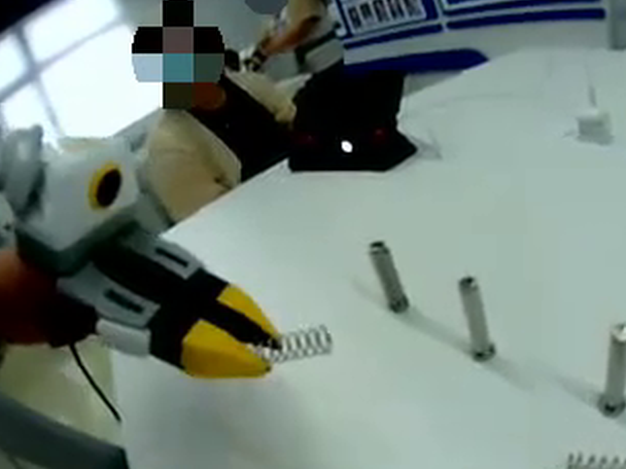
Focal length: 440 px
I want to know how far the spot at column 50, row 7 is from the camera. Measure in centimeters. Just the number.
338.1

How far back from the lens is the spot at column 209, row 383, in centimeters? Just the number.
33.4

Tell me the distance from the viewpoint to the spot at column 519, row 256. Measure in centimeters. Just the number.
31.4

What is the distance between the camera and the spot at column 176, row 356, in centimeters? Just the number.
21.7

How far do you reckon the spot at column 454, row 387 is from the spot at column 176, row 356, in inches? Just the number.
6.4

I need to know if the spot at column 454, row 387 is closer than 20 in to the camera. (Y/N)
Y

